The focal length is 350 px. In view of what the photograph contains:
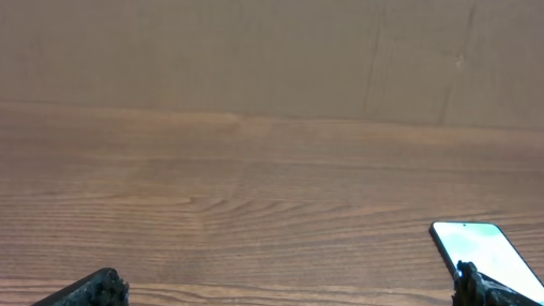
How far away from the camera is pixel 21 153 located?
18.86 inches

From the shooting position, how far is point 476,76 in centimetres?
58.6

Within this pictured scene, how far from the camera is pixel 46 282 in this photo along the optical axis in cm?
29.6

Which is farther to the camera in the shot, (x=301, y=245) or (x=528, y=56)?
(x=528, y=56)

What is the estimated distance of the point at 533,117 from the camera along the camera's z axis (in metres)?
0.616

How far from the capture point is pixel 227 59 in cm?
59.0

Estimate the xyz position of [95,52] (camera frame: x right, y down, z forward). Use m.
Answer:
(-0.289, -0.165, 0.593)

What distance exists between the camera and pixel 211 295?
0.945ft

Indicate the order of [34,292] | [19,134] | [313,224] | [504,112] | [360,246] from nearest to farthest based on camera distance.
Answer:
[34,292], [360,246], [313,224], [19,134], [504,112]

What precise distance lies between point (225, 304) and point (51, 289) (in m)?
0.143

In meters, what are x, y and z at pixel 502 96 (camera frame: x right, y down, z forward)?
(0.416, -0.102, 0.601)

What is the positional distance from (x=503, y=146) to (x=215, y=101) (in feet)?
1.630

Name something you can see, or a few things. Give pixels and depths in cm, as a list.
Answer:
- brown cardboard wall (270, 44): 57.6 cm

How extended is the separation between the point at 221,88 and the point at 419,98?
0.351 meters

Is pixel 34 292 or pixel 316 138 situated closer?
pixel 34 292

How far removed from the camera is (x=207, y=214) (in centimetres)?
38.0

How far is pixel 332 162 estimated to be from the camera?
0.488 meters

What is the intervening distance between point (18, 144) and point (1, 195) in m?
0.127
